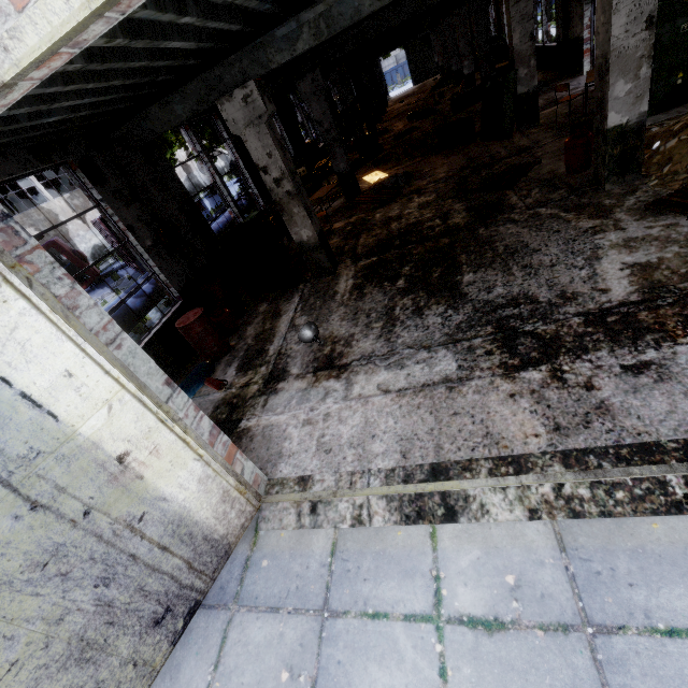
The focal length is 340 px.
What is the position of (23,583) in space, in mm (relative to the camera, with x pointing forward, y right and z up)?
(2326, -2170, -1617)

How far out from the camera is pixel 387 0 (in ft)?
17.1

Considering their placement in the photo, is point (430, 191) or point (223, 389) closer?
point (223, 389)

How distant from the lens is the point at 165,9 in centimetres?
348

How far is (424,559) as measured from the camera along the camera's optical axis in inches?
120

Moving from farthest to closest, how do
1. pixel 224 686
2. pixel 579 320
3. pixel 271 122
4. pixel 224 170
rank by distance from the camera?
pixel 224 170, pixel 271 122, pixel 579 320, pixel 224 686

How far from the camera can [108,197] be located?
674 centimetres

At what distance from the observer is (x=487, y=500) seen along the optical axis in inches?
124

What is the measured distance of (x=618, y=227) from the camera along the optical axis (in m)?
5.35

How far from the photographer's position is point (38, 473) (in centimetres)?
238

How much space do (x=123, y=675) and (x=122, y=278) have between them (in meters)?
21.2

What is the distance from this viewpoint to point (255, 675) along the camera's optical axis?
289cm

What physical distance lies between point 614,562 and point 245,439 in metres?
4.25

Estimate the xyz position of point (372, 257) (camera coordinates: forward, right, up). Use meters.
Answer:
(8.12, 0.67, 2.04)

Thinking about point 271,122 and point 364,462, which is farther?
point 271,122

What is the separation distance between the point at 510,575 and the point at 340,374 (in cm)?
322

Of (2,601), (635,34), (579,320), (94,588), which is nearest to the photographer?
(2,601)

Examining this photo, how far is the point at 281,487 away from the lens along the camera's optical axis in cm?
412

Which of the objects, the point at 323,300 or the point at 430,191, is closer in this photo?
the point at 323,300

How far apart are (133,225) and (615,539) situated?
882 centimetres

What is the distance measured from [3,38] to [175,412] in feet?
8.69

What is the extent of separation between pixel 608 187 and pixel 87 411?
8.41m

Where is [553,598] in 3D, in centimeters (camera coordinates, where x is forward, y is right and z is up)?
(253, 154, -187)
